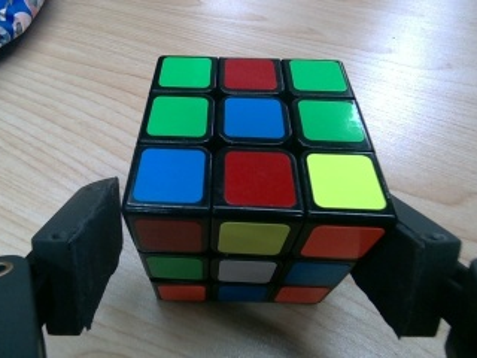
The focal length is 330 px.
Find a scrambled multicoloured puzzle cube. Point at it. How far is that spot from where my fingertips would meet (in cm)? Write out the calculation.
Where the fingertips would meet: at (225, 197), depth ~ 11.2 cm
Scrambled multicoloured puzzle cube: at (257, 205), depth ~ 6.0 cm
Ahead = object depth - fingertip depth = 6.0 - 11.2 = -5.2 cm
Right of the fingertips ~ 0.2 cm
Down from the fingertips ~ -0.2 cm
Straight-line distance = sqrt(ahead**2 + right**2 + down**2) = sqrt((-5.2)**2 + 0.2**2 + (-0.2)**2) = 5.2 cm
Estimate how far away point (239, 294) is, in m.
0.101
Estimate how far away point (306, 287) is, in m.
0.085
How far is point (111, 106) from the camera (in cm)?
17.0
